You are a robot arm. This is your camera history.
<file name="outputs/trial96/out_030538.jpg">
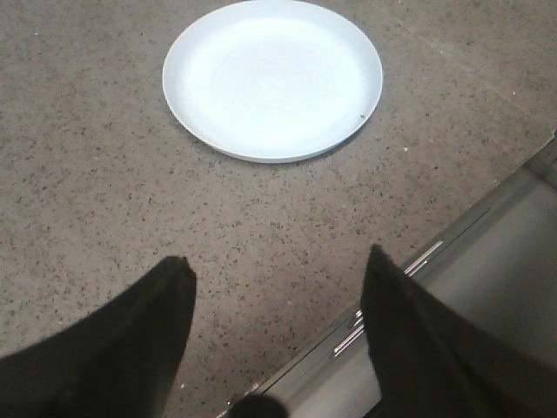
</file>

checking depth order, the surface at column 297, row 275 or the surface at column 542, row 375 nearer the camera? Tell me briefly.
Should be the surface at column 542, row 375.

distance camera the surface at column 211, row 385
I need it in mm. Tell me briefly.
Roughly 256 mm from the viewpoint.

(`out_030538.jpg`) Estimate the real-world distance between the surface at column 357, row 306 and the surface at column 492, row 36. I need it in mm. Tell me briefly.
It's about 296 mm.

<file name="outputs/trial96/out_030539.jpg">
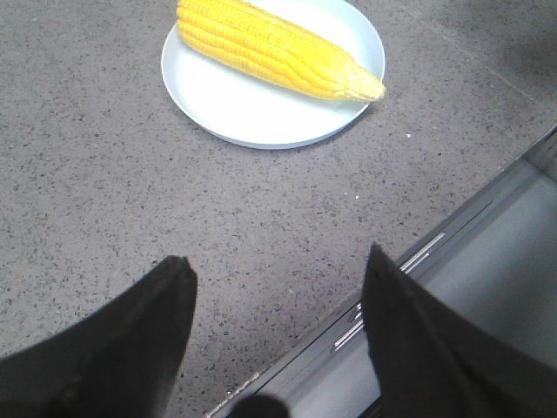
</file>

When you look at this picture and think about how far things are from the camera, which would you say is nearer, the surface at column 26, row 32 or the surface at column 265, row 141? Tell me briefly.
Looks like the surface at column 265, row 141.

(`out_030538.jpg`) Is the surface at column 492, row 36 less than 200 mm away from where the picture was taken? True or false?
False

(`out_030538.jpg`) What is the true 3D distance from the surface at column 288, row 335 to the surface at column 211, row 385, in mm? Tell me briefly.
About 54 mm apart.

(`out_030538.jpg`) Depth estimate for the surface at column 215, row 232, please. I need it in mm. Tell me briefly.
It's 306 mm away.

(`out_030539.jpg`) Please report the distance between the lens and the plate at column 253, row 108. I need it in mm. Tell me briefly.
348 mm or so.

